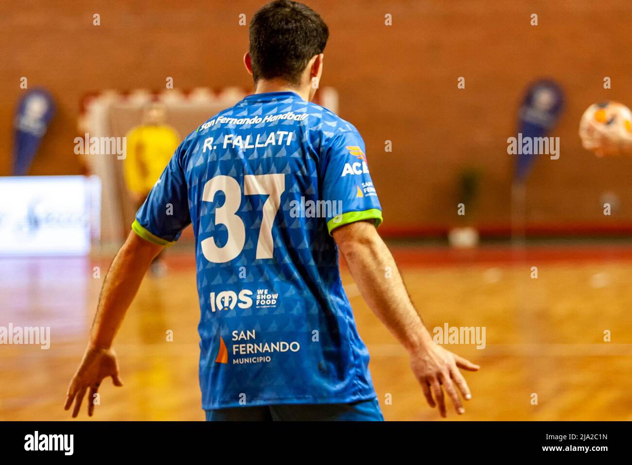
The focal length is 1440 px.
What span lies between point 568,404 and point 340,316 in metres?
4.63

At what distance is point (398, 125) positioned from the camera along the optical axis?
27.5 metres

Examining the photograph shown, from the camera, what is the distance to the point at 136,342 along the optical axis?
464 inches

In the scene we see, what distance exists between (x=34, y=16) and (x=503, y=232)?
9.66m

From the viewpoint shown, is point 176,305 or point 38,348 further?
point 176,305

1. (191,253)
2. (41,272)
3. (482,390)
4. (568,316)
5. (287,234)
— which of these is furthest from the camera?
(191,253)

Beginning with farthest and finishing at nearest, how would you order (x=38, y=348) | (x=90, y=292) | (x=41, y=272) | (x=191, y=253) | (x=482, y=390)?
1. (x=191, y=253)
2. (x=41, y=272)
3. (x=90, y=292)
4. (x=38, y=348)
5. (x=482, y=390)

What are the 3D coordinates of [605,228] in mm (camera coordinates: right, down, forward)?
(5359, -67, 26562)

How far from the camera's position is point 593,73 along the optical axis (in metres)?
26.7

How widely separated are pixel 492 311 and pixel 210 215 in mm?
10881

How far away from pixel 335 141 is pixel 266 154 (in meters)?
0.18

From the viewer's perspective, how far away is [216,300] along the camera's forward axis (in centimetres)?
376

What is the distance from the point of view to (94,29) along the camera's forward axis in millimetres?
26828

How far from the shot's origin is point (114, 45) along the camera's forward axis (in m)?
27.0

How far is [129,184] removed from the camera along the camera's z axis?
20.1m

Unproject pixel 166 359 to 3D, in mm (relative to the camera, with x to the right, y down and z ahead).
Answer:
(-1101, 939, 10617)

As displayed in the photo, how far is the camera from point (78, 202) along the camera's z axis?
2416 cm

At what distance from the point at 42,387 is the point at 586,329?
17.3ft

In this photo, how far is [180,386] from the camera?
908 centimetres

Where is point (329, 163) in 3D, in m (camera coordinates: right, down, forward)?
(0.03, -0.17, 3.55)

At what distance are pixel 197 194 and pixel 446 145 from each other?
78.1 feet

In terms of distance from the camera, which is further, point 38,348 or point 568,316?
point 568,316
